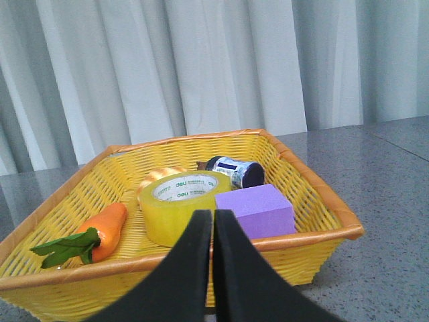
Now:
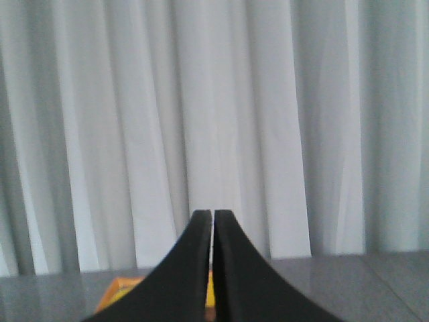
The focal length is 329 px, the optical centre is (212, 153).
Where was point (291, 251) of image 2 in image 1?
[287, 128]
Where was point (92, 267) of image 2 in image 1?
[90, 159]
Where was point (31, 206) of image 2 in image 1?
[18, 100]
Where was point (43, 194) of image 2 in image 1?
[29, 87]
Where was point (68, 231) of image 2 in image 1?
[61, 127]
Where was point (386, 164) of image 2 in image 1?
[383, 26]
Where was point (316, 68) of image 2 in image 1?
out of view
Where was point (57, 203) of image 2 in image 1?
[45, 99]
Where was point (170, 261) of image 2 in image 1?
on the gripper
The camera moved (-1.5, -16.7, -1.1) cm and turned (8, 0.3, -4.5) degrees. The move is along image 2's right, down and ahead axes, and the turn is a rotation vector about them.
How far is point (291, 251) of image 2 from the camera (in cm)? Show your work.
Match in image 1: (287, 128)
Lens distortion: small
Corrected for the turn = (287, 128) rotated by (-8, -0.3, 4.5) degrees = (285, 180)
Parallax in y = 180 - 251 = -71 px
Pixels from centre = 180 - 153 = 27 px
Depth = (focal length * move down - pixels from centre * move ahead) / parallax = (329 * (-16.7) - 27 * (-1.1)) / (-71) = (-5494.3 - (-29.7)) / (-71) = -5464.6 / (-71) = 77.0 cm
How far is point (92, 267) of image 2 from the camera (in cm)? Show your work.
Match in image 1: (90, 159)
Lens distortion: small
Corrected for the turn = (90, 159) rotated by (-8, -0.3, 4.5) degrees = (85, 196)
Parallax in y = 196 - 267 = -71 px
Pixels from centre = 196 - 153 = 43 px
Depth = (focal length * move down - pixels from centre * move ahead) / parallax = (329 * (-16.7) - 43 * (-1.1)) / (-71) = (-5494.3 - (-47.3)) / (-71) = -5447 / (-71) = 76.7 cm
